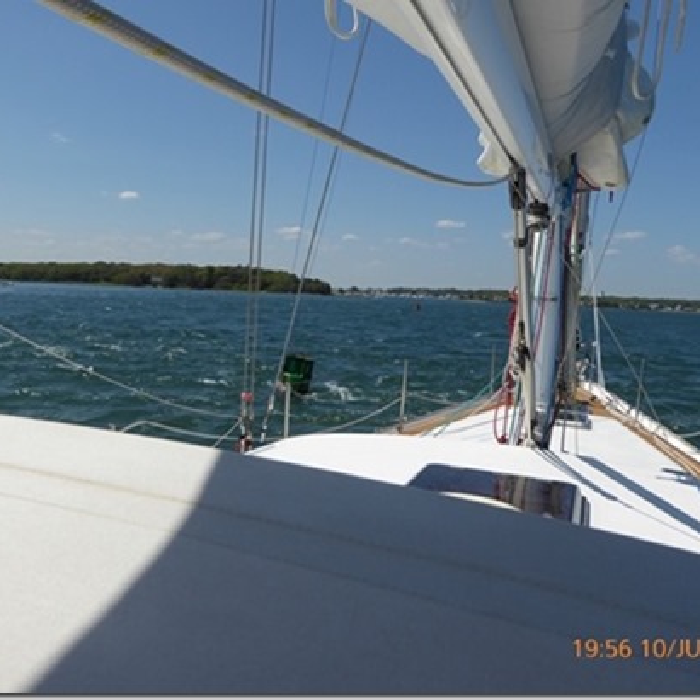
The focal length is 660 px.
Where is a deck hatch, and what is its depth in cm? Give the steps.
Pixel: (508, 491)
Endpoints: (418, 474), (588, 508)
Apparent span = √((588 − 418)² + (508 − 474)²) = 173 px
Real span ≈ 58.0 cm
Depth = focal length × real span ÷ apparent span = 660 × 58.0 ÷ 173 = 221.3 cm
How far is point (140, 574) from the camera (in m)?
1.074
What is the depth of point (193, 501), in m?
1.225
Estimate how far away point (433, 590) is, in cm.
103.7
